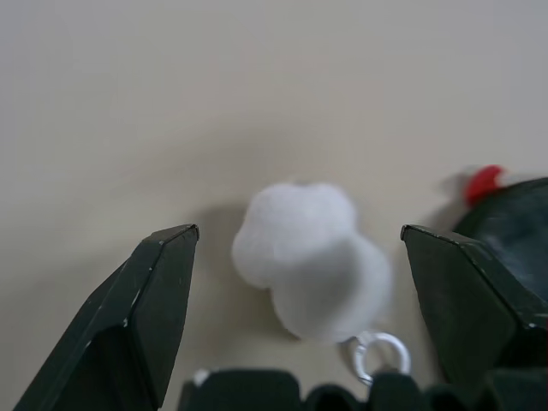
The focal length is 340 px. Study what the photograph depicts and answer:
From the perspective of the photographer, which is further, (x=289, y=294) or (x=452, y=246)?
(x=289, y=294)

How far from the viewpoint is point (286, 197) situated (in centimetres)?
12.4

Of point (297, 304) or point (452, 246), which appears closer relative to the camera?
point (452, 246)

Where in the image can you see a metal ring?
(378, 354)

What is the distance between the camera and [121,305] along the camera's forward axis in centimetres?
6.3

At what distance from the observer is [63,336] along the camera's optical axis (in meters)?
0.059

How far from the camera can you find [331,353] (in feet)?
0.417

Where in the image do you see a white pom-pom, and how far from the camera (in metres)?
[313, 258], 0.118 metres

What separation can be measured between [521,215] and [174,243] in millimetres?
160

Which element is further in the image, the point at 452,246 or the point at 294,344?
the point at 294,344

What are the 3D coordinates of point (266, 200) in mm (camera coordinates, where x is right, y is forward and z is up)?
(-3, 124, 2)

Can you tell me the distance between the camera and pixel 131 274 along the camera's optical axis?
0.069m

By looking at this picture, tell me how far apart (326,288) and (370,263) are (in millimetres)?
18

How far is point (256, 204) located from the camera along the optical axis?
126 millimetres

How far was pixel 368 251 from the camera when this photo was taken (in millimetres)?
121

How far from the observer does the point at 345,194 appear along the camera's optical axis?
14.9 centimetres

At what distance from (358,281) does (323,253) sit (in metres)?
0.015

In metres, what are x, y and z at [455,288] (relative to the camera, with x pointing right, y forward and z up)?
(0.041, 0.076, -0.018)

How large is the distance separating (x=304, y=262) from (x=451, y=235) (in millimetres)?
49
